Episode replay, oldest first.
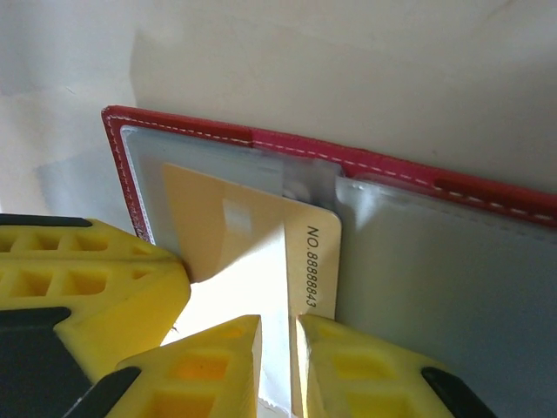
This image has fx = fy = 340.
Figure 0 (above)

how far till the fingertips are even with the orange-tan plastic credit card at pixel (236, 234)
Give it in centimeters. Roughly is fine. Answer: Still 1 cm.
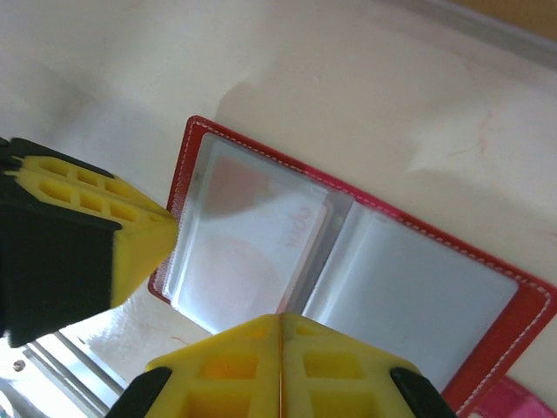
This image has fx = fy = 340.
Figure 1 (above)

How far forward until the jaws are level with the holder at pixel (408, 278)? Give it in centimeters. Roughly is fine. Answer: Close to 3 cm.
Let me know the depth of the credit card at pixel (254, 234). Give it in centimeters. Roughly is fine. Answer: The depth is 15 cm.
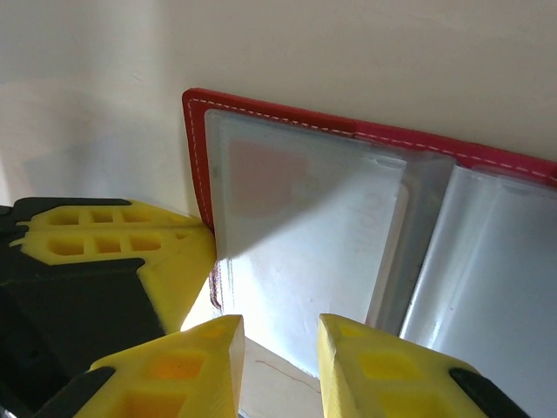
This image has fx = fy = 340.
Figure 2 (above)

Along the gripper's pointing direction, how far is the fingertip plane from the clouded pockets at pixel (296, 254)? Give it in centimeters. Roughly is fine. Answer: Looks like 2 cm.
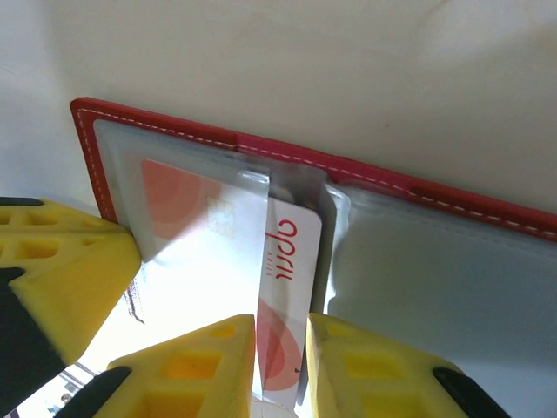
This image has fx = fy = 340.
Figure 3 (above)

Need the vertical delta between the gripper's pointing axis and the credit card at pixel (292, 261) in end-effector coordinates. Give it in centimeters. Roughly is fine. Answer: Shift 2 cm up to line up.
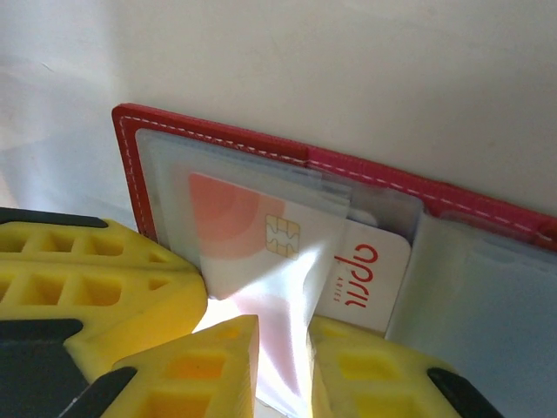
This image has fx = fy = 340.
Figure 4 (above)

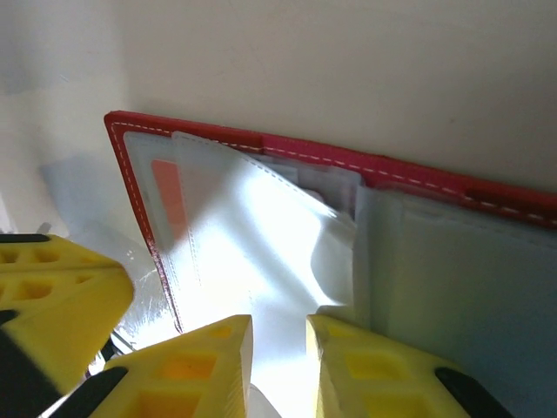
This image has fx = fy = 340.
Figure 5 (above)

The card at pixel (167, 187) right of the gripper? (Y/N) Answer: N
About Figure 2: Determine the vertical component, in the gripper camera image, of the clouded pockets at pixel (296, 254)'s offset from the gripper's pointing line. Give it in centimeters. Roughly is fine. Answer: It's 1 cm up.
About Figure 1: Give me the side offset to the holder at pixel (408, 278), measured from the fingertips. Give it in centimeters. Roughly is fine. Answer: Roughly 5 cm right for the holder at pixel (408, 278).
